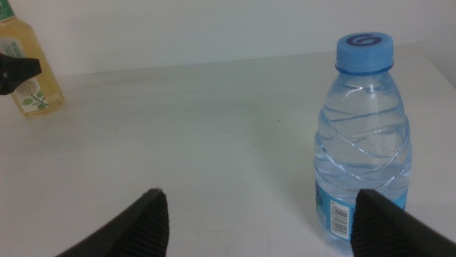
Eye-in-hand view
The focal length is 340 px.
Is the fingertip distance to the bottle seen at [362, 147] shorter than 0.07 metres?
No.
Is the fingertip distance to the blue cap shorter than 0.2 metres?
Yes.
